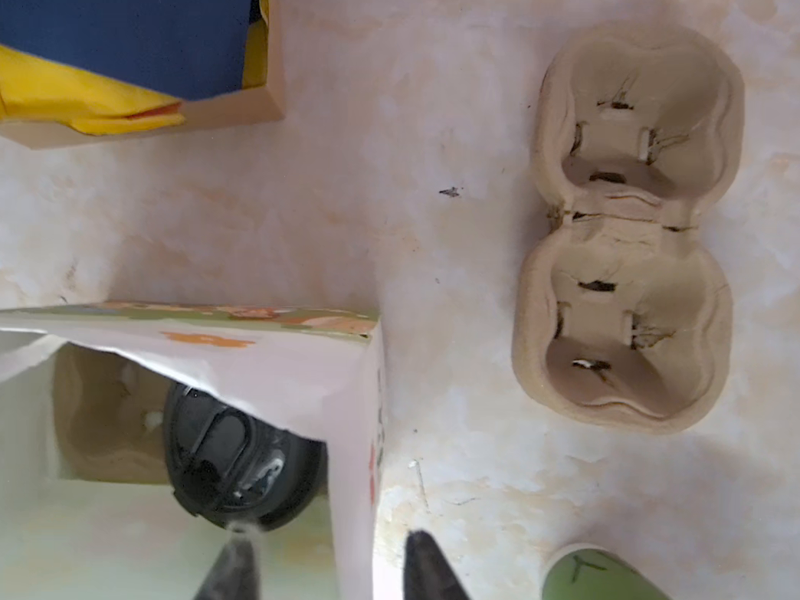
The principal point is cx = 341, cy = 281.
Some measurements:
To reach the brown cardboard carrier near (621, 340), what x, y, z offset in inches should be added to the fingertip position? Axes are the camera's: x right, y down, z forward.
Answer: (7.2, -0.3, 8.8)
